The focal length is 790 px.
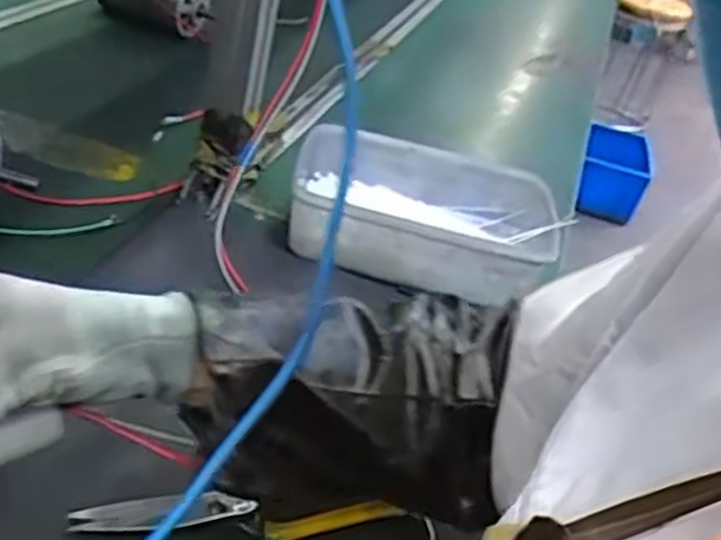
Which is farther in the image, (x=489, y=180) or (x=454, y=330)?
(x=489, y=180)

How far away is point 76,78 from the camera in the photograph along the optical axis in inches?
38.38

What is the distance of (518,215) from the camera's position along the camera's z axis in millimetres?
780

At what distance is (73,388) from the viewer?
0.35 metres

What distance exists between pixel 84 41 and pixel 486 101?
5.061 ft

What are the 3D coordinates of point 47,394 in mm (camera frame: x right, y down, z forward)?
(-141, 57, 342)

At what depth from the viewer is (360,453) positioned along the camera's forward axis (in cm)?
41.1

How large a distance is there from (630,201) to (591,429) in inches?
93.80

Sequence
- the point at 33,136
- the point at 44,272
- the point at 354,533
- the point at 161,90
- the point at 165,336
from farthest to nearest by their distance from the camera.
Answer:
the point at 161,90 > the point at 33,136 > the point at 44,272 > the point at 354,533 > the point at 165,336

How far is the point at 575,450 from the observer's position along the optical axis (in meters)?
0.27

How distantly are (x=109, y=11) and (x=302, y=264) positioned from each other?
1.976 feet

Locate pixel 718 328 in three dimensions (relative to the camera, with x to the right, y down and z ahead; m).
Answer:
(0.101, 0.016, 0.251)

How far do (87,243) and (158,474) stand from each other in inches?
9.87

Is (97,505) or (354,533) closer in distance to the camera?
(97,505)

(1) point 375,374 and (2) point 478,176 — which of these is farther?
(2) point 478,176

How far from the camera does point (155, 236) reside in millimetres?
665

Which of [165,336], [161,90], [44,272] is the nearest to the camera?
[165,336]

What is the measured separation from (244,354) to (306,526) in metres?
0.14

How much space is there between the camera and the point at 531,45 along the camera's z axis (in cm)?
246.8

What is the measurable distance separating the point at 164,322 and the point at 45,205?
34.6cm

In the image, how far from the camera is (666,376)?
262mm

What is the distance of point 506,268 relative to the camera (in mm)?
666

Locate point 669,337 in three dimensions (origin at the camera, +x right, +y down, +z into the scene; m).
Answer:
(0.091, 0.020, 0.261)
